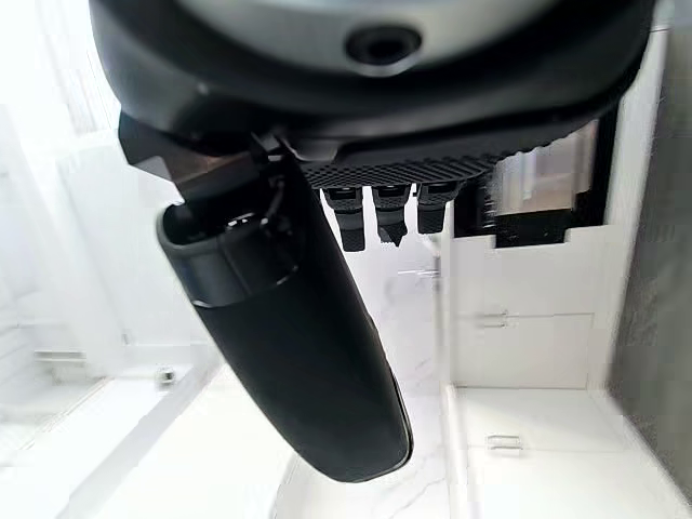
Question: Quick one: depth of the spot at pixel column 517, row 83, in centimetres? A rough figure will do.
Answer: In this image, the depth of the spot at pixel column 517, row 83 is roughly 5 centimetres.

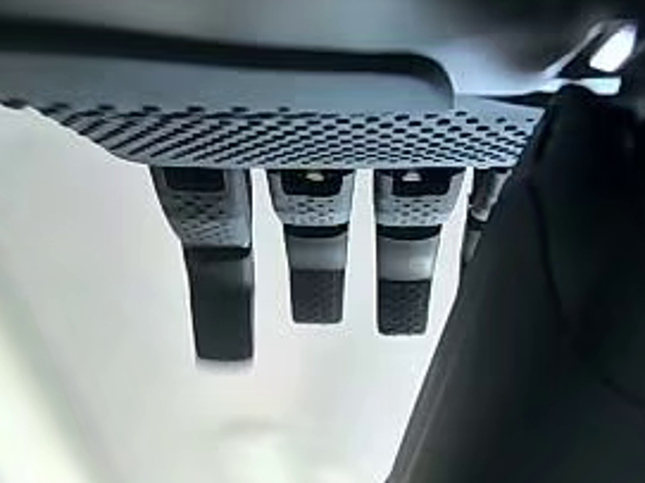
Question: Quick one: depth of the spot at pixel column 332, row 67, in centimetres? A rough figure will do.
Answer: In this image, the depth of the spot at pixel column 332, row 67 is roughly 6 centimetres.

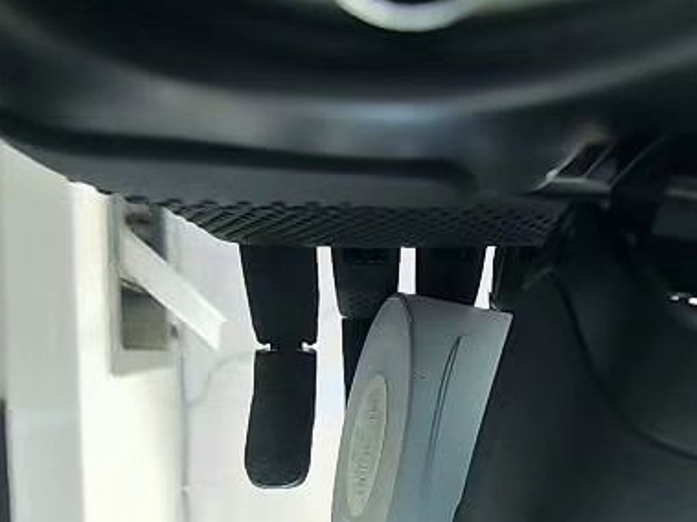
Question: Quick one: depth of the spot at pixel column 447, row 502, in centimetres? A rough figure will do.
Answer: In this image, the depth of the spot at pixel column 447, row 502 is roughly 9 centimetres.

